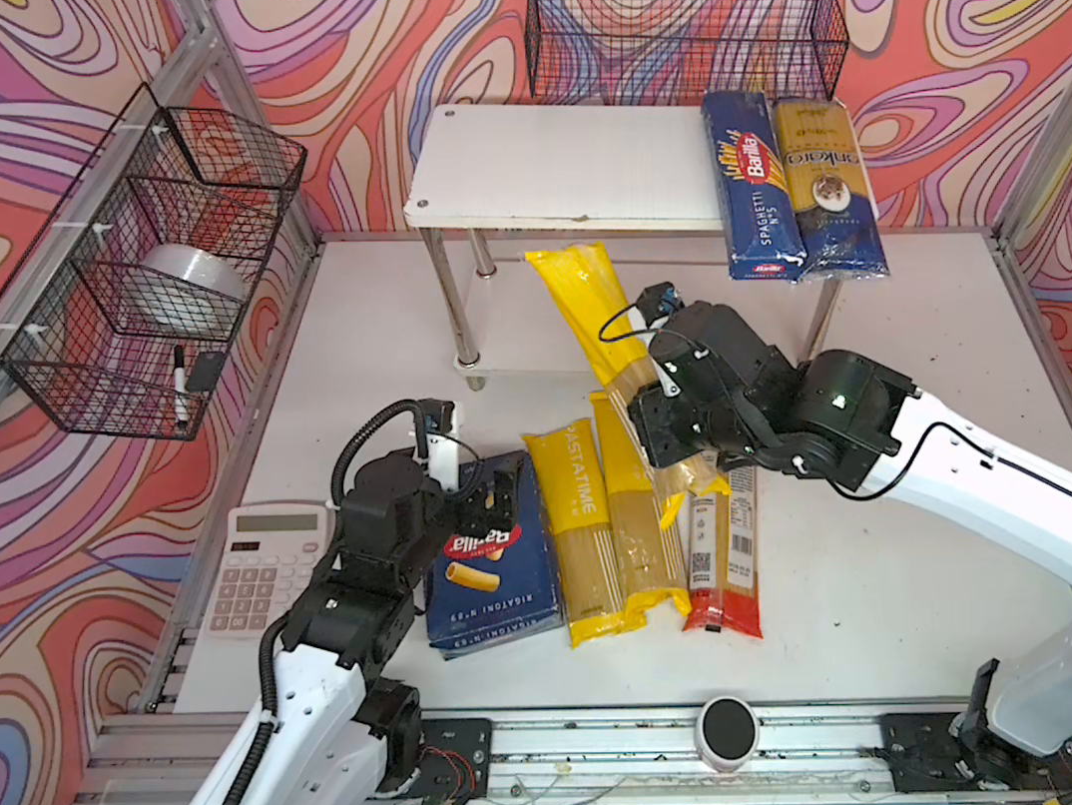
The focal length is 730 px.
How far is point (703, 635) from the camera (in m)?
0.826
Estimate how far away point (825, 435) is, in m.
0.467
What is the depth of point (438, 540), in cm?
68.0
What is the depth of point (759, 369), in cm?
51.3
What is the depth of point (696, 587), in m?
0.839
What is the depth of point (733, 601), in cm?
83.1
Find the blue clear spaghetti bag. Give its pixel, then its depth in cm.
(844, 239), 70.7 cm
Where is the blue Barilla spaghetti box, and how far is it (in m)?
(764, 244), 0.689 m
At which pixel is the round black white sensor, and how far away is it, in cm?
(727, 731), 72.2 cm
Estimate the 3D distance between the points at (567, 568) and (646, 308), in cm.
39.0
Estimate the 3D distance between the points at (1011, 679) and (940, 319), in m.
0.609
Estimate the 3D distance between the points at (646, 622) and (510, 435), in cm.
30.2
